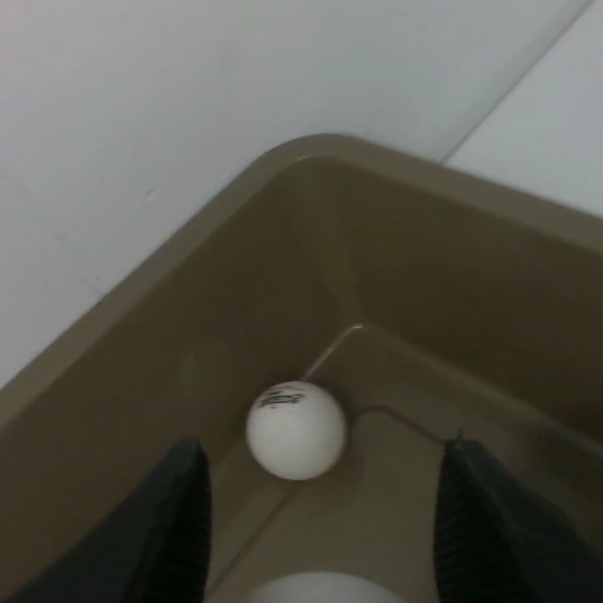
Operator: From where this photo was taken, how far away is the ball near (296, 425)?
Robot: Roughly 288 mm.
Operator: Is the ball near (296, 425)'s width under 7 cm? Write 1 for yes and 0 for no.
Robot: 1
